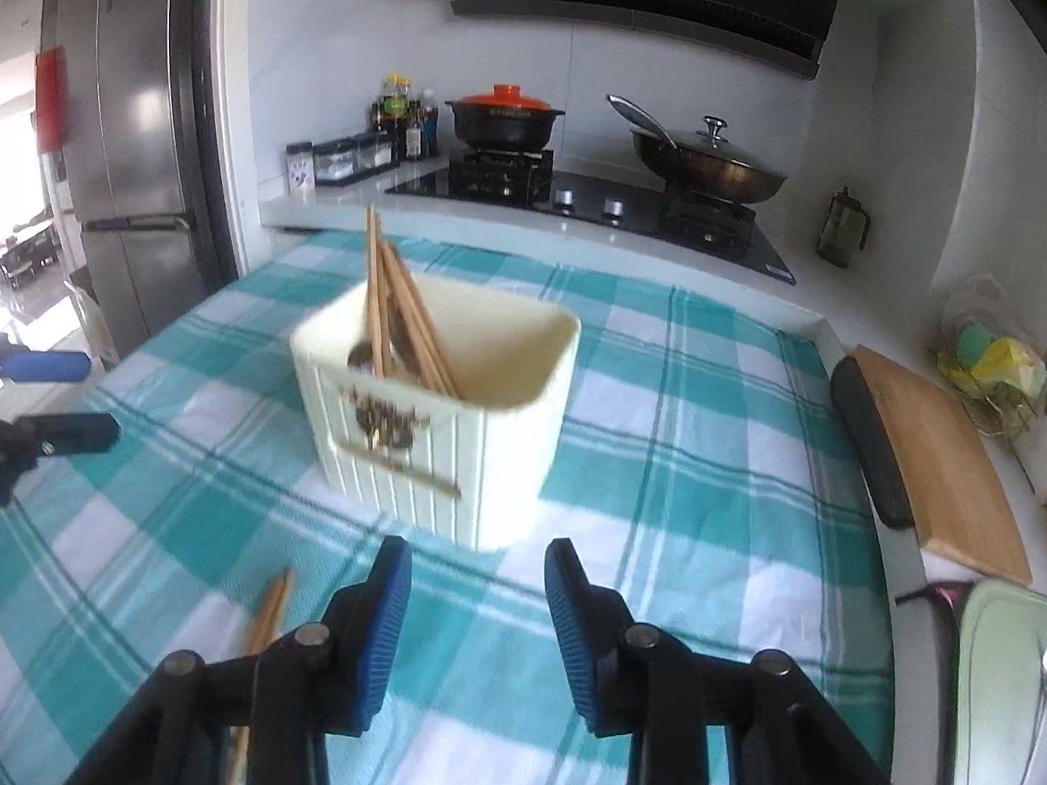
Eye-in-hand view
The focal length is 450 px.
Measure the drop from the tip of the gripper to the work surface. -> 152 mm
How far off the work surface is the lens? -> 267 mm
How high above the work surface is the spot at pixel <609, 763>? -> 0 mm
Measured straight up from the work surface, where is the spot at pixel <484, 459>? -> 91 mm
